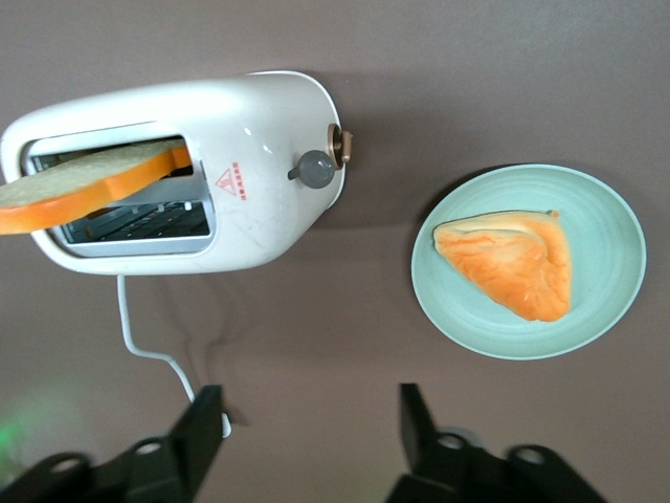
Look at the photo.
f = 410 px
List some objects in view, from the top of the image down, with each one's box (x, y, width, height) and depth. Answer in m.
1. white toaster: [0, 71, 351, 205], 0.243 m
2. bread slice: [0, 139, 191, 96], 0.214 m
3. light blue plate: [411, 165, 235, 194], 0.355 m
4. bread slice: [433, 211, 139, 111], 0.341 m

